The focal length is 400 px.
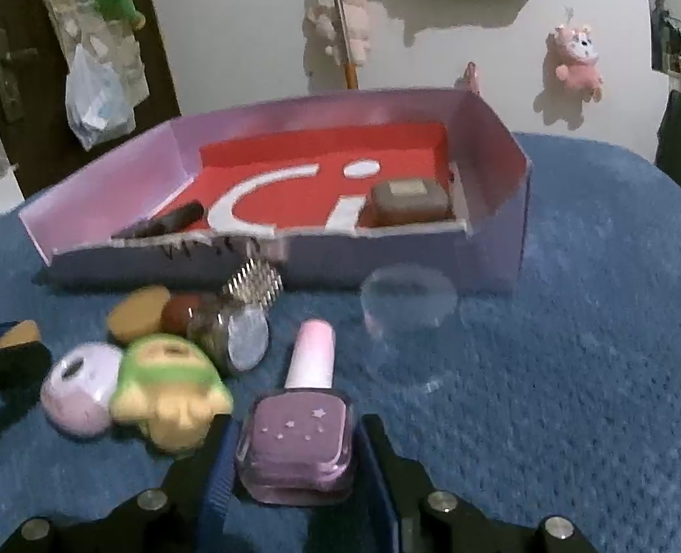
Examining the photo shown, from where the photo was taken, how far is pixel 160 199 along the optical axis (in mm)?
371

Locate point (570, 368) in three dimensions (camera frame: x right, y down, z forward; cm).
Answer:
(9.8, 3.5, 14.6)

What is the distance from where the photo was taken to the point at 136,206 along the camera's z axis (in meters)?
0.345

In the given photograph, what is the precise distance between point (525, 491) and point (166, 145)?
1.397 ft

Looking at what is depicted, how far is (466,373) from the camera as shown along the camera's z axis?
152 millimetres

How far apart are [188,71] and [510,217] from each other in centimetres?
150.7

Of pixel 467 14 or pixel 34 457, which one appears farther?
pixel 467 14

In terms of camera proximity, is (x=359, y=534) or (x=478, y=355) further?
(x=478, y=355)

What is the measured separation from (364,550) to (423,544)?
0.149 feet

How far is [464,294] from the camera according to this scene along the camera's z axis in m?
0.194

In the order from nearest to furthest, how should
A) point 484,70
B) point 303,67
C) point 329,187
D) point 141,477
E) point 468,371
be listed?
point 141,477
point 468,371
point 329,187
point 484,70
point 303,67

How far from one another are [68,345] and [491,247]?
0.769 feet

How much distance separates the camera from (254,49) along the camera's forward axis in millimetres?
1230

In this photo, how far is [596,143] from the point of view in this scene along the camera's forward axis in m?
0.415

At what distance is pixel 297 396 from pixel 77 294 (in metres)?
0.213

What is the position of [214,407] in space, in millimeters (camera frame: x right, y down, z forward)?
(-43, 45, 128)

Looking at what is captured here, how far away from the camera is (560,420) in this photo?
127mm

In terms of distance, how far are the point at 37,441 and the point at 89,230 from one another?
0.200 meters

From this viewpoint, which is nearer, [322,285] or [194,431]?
[194,431]

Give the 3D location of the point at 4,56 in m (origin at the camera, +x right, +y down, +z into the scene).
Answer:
(-0.767, -0.571, 0.598)

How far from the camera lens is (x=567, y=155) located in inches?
14.58

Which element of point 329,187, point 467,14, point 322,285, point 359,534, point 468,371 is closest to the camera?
point 359,534

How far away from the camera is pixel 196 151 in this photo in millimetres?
406
